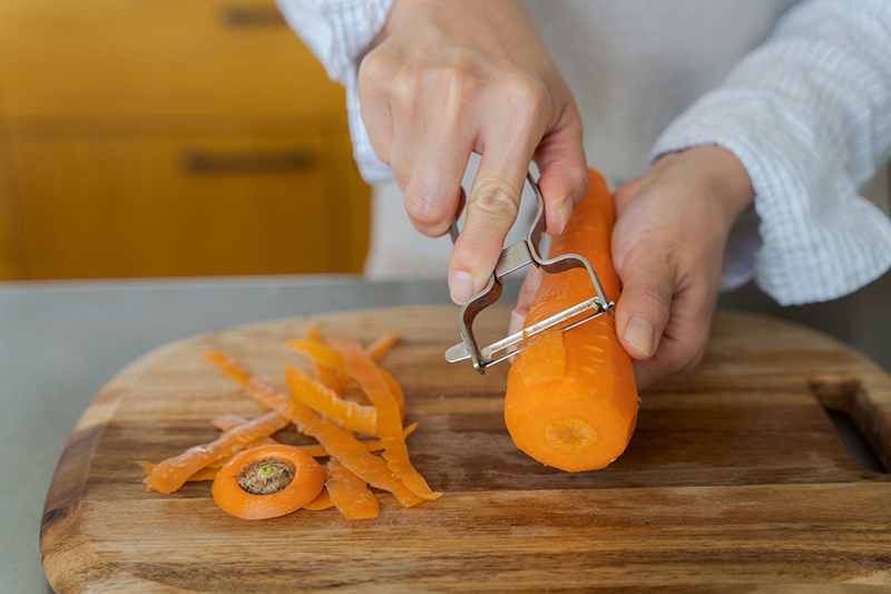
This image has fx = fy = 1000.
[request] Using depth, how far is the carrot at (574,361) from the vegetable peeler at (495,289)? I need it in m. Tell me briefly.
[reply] 0.042 meters or so.
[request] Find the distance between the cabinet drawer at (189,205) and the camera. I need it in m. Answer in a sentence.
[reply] The depth is 1.043 meters.
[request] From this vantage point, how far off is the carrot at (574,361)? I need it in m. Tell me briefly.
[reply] 0.395 meters or so.
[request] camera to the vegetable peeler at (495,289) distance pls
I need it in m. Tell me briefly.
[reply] Somewhere near 0.394 meters.
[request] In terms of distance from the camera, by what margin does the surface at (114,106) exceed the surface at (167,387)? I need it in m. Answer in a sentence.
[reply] I'd say 0.514 meters.
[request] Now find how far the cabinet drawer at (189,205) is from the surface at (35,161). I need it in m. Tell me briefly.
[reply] About 0.160 meters, straight-line.
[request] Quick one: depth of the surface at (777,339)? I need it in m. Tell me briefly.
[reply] 0.541 meters.
